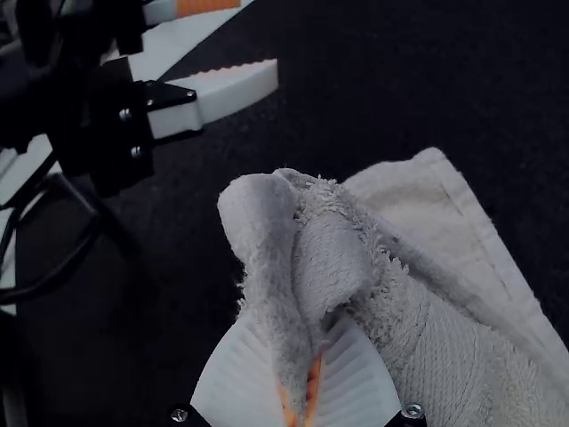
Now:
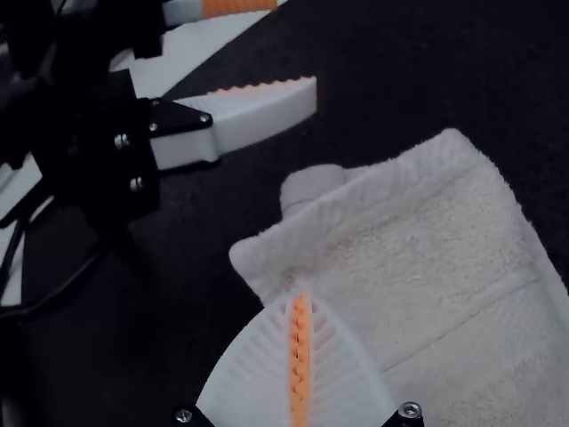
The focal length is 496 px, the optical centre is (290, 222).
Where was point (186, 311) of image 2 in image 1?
[174, 280]
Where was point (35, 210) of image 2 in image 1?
[25, 206]
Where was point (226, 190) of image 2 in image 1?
[204, 172]
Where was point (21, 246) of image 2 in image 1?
[13, 243]
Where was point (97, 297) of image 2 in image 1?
[90, 279]
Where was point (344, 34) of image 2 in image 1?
[303, 30]
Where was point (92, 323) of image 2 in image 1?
[87, 302]
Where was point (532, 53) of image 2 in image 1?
[470, 36]
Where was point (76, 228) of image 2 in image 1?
[66, 220]
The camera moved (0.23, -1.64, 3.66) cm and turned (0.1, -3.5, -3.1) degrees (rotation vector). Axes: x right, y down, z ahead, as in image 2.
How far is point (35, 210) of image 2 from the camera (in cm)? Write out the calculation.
In image 1: (25, 206)
Lens distortion: too large to triangulate
Estimated depth ~ 44.4 cm
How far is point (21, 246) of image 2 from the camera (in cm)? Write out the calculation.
In image 1: (13, 243)
Lens distortion: too large to triangulate
Estimated depth ~ 44.0 cm
